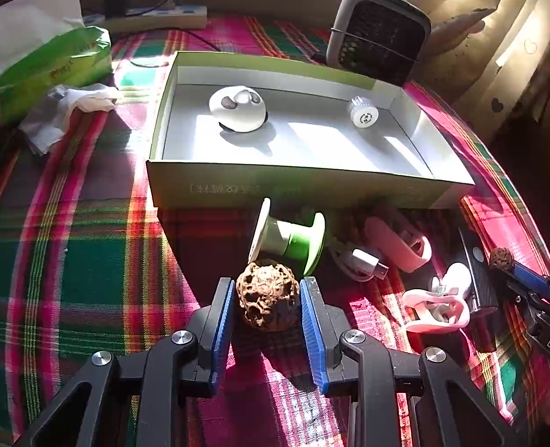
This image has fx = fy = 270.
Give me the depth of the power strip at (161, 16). roughly 28.8 cm
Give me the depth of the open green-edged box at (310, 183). roughly 14.3 cm
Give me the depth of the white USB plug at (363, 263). roughly 13.7 cm
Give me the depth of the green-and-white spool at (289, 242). roughly 12.5 cm
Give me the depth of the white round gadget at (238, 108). roughly 18.2 cm
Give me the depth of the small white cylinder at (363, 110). roughly 21.9 cm
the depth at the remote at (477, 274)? roughly 14.5 cm
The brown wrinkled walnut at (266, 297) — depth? roughly 10.5 cm
